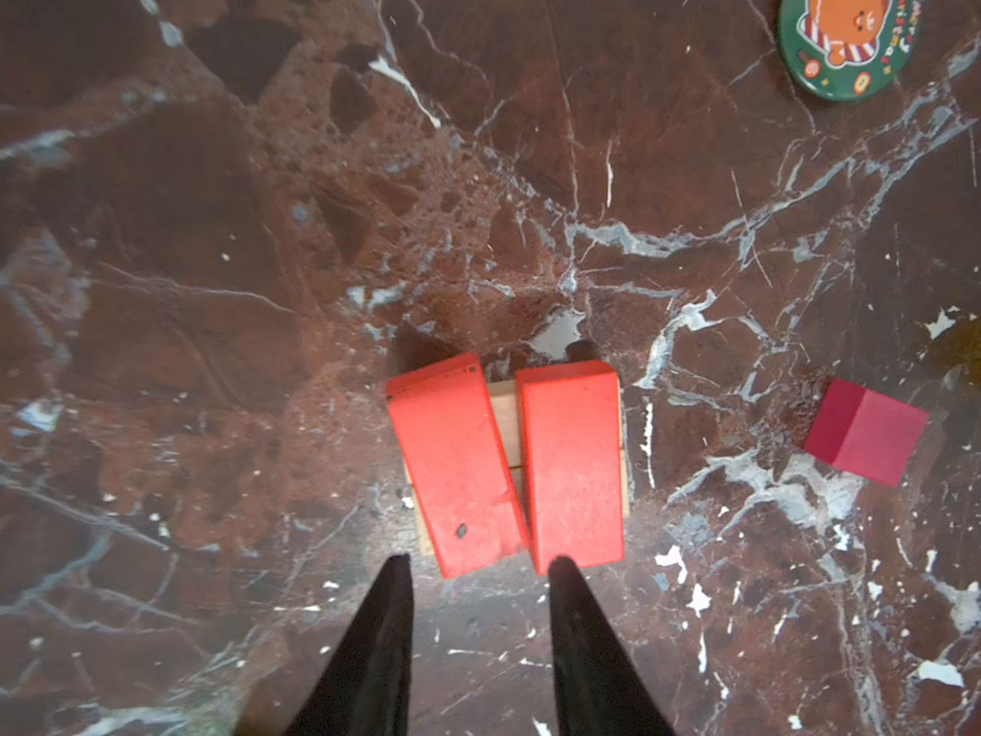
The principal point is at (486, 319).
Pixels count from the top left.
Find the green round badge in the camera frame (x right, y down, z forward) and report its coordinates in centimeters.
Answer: (12.0, -9.4, 15.2)
